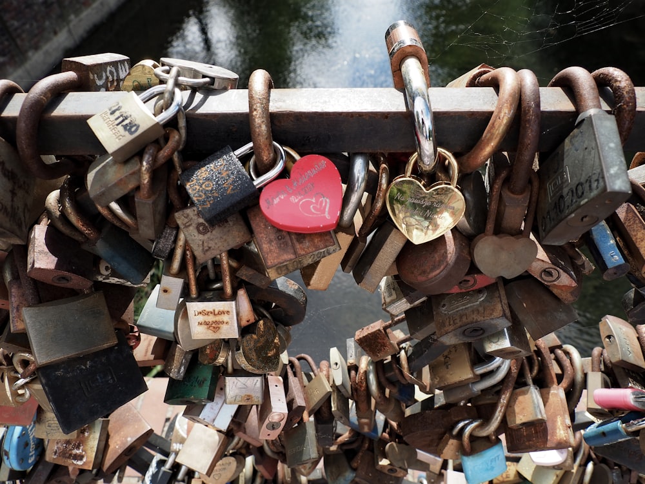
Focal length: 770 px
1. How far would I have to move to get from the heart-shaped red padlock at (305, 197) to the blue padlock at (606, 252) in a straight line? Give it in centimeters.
21.2 centimetres
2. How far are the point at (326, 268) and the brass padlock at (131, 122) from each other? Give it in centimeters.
15.7 centimetres
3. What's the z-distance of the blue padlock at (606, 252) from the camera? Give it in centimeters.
51.3 centimetres
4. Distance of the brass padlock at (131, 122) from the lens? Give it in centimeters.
42.6 centimetres
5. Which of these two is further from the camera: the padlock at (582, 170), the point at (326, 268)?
The point at (326, 268)
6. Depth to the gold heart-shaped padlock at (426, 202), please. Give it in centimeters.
45.4 centimetres
